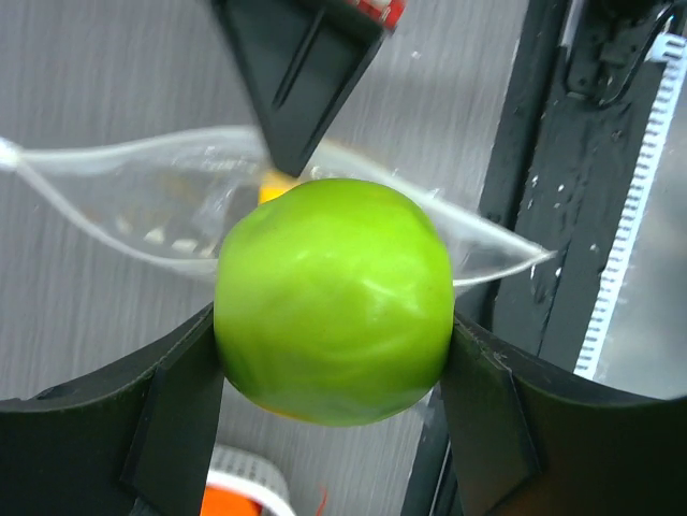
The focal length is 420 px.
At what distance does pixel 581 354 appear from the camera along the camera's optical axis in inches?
17.73

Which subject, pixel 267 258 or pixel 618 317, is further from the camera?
pixel 618 317

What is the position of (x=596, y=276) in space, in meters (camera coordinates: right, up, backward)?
(0.265, -0.017, -0.439)

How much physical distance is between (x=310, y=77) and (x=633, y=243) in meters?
0.418

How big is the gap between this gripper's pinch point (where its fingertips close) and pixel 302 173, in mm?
90

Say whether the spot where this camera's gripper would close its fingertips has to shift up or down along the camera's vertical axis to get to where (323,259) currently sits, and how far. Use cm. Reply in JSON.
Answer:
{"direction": "up", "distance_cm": 1.8}

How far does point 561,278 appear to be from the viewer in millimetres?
439

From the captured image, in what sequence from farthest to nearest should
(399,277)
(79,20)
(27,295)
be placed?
(27,295) → (79,20) → (399,277)

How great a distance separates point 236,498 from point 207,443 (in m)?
0.296

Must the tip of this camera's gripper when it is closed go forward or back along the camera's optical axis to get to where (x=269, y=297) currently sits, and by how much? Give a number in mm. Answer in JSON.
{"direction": "back", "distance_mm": 41}

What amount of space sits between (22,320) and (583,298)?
0.587 metres

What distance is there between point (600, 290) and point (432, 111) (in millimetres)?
259

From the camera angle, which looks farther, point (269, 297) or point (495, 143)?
point (495, 143)

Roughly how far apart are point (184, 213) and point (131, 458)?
375 millimetres

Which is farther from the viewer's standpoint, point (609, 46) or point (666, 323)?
point (666, 323)

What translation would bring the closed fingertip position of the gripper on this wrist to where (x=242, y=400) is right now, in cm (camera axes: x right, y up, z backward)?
(-10.6, -13.1, -30.0)

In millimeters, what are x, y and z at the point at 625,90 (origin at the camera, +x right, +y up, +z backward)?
(276, 167, -410)

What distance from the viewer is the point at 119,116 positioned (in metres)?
0.408

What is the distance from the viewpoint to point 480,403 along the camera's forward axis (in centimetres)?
10.1

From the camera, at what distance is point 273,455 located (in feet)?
1.504

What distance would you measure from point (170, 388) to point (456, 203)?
38.1cm

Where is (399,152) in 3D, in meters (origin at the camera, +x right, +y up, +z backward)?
(0.055, 0.108, -0.421)

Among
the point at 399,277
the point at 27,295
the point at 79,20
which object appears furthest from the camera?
the point at 27,295

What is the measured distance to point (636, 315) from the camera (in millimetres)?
449

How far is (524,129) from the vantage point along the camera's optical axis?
1.405ft

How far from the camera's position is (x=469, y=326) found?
12.1cm

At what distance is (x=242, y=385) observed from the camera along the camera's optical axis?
0.400ft
